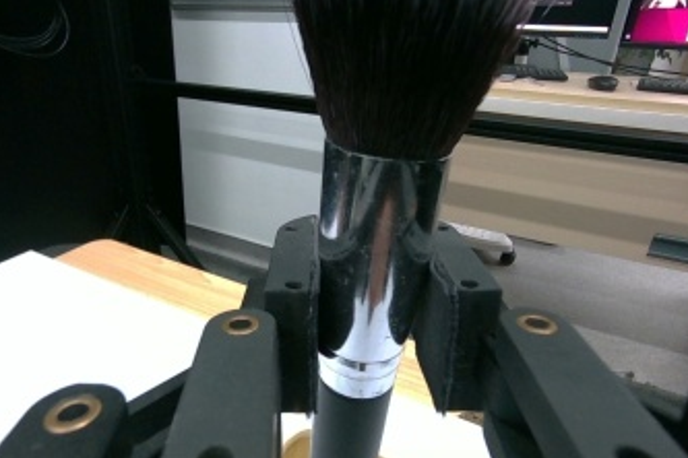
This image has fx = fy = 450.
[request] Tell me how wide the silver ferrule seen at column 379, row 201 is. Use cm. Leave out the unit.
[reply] 2.0
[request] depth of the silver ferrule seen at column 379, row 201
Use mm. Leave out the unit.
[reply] 75
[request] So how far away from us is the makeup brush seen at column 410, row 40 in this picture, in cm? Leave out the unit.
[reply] 5.9
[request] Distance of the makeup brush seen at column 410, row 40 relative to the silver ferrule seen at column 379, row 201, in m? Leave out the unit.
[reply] 0.026
